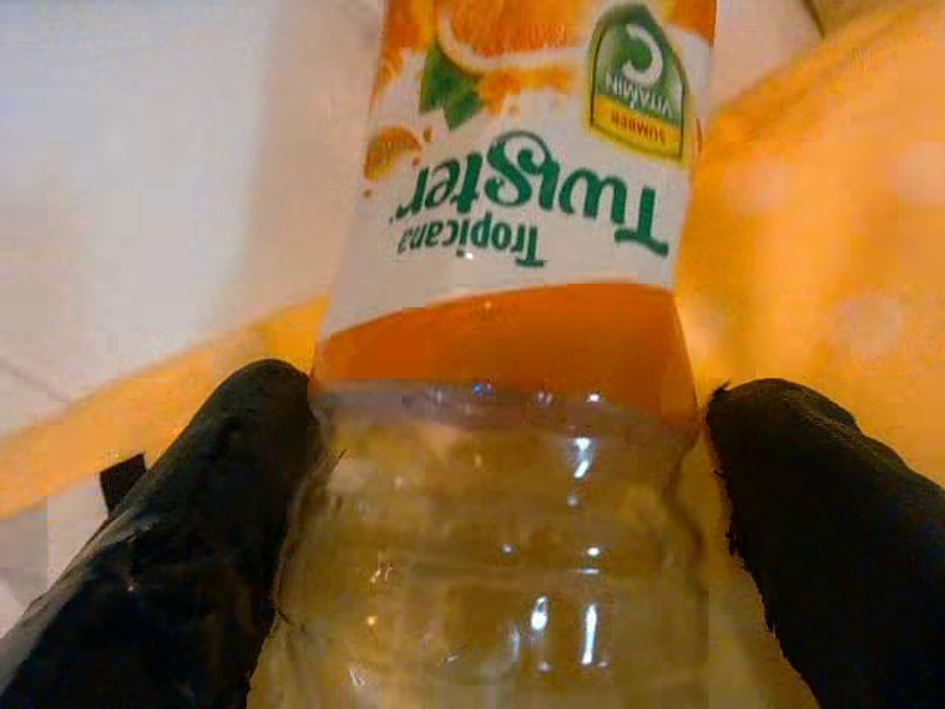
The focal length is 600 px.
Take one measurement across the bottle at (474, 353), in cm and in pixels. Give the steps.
Physical span ≈ 5.1 cm
Edges: (318, 352), (685, 356)
Span in the image = √((685 - 318)² + (356 - 352)²) = 367 px
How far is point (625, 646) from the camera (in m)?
0.074
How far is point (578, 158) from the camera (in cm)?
7.4
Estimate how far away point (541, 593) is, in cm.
7.1
